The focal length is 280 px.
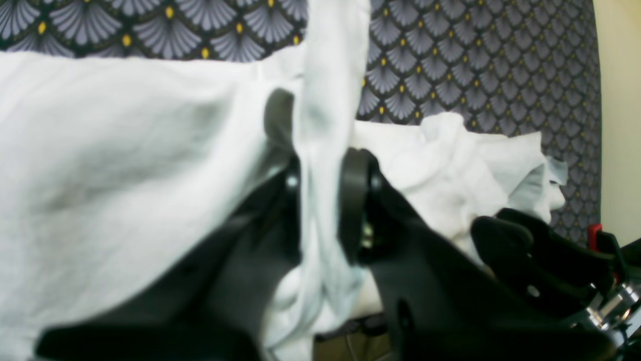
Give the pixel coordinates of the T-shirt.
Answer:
[122,166]

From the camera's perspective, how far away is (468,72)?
0.861 ft

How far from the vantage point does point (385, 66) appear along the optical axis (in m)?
0.224

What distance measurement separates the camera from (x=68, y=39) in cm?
14.4

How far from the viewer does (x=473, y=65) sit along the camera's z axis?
266 mm

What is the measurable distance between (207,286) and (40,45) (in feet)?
0.553

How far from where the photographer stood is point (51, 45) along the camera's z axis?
14.1cm

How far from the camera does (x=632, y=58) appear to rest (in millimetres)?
405

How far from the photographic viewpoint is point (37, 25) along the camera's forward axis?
0.454 ft

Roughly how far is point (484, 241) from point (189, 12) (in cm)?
25.0

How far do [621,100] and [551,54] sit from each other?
0.185 m

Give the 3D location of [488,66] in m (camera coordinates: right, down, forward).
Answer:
(0.168, -0.114, 0.274)

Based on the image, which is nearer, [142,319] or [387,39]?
[142,319]

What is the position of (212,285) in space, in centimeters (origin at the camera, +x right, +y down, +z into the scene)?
(-2.2, 2.1, 5.7)

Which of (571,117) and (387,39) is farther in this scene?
(571,117)

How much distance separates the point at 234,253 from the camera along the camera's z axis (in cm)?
6.6

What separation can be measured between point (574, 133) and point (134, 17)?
45.6 cm

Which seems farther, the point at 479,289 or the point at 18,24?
the point at 18,24
